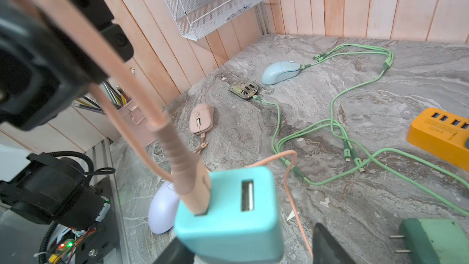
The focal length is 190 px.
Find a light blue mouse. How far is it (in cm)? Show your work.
Position in the image: (280, 76)
Endpoints: (261, 78), (300, 64)
Apparent span = sqrt((300 - 261)**2 + (78 - 64)**2) = 41 px
Physical span ~ 10.9 cm
Distance = focal length * physical span / apparent span = 190 * 10.9 / 41 = 50.5 cm
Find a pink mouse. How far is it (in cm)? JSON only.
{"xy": [201, 118], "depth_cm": 46.9}
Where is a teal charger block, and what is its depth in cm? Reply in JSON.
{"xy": [229, 218], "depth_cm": 7.0}
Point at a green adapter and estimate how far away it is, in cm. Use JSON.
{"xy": [437, 245], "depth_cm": 18.0}
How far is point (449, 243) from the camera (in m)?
0.178
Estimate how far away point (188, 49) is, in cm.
67.9
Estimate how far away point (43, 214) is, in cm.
28.9
